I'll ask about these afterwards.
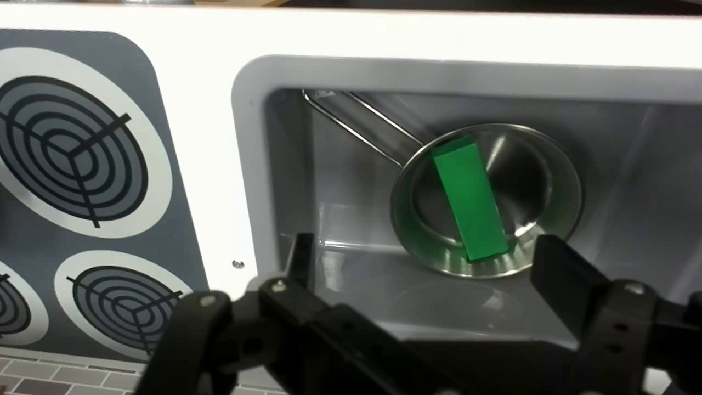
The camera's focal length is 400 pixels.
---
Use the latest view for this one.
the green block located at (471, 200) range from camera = 27.1 cm
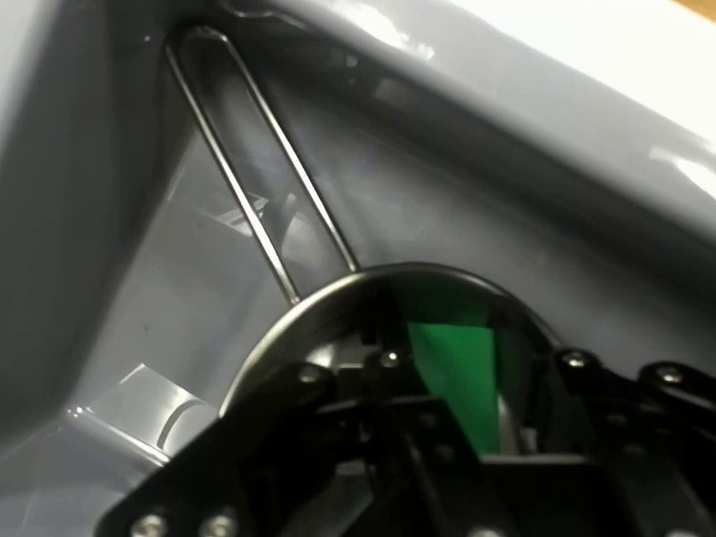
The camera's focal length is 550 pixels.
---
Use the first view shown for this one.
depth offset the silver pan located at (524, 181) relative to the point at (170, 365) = 18.6 cm
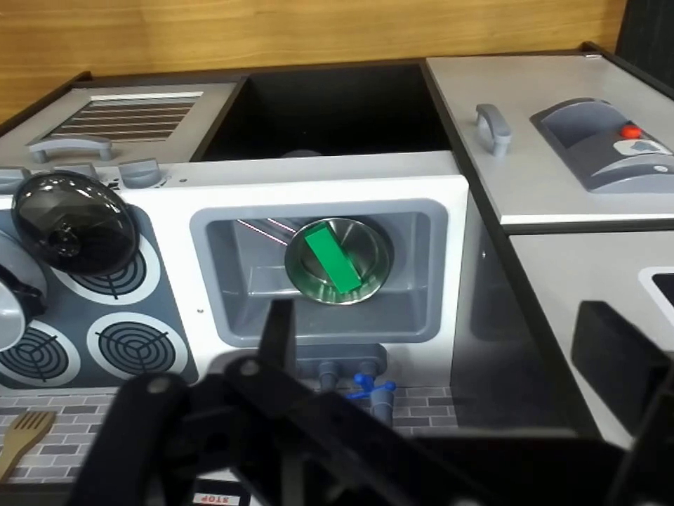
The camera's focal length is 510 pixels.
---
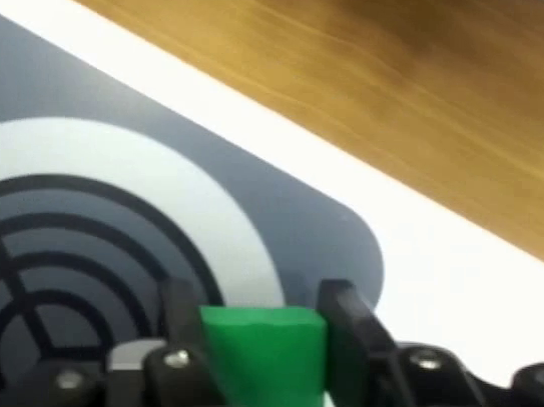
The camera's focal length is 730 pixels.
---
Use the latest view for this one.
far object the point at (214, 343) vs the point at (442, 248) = the point at (442, 248)
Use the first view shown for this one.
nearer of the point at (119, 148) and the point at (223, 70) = the point at (223, 70)
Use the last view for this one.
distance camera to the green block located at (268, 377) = 16.2 cm
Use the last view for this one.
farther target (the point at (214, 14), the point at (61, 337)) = the point at (214, 14)
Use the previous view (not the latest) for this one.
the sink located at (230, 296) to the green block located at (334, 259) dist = 12.6 cm
